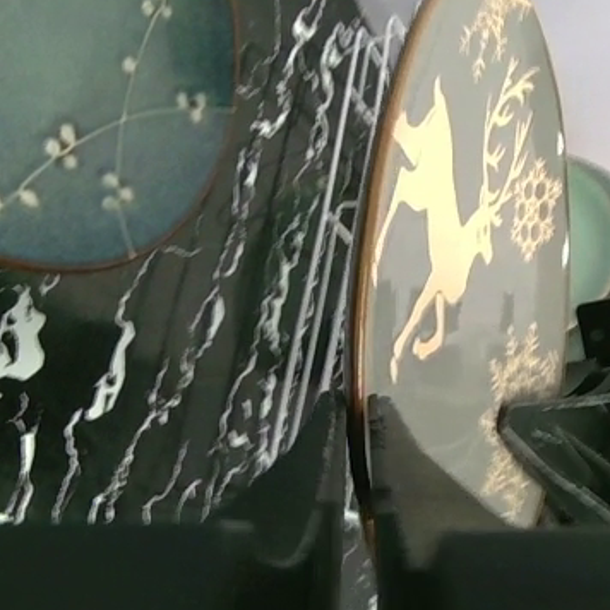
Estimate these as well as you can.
(1) Hey, is the hand aimed at the deer plate at column 465, row 211 to within about 2 inches?
Solution: yep
(2) how far left or right do the fingers have to go to be in line with the mint-green floral plate at column 11, row 57
Solution: 5.2 inches to the left
(3) Forward gap along the approach axis between gripper tips and the mint-green floral plate at column 11, row 57?
Solution: ~5.9 inches
(4) How far from the camera would you say the deer plate at column 465, row 211 is?
Solution: ~8.5 inches
